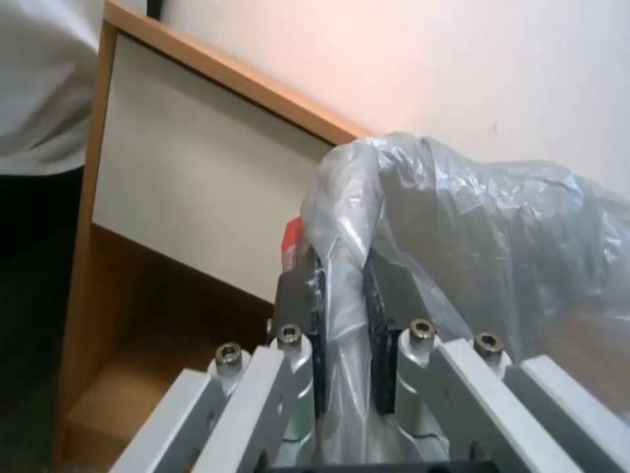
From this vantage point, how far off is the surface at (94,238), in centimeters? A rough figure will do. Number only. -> 37
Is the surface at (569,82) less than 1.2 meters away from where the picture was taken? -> Yes.
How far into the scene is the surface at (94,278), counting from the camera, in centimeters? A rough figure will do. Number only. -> 39
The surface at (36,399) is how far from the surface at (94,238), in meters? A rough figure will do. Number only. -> 0.25
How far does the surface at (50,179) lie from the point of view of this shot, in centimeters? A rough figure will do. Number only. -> 39
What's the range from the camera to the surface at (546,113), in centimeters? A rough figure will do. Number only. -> 65
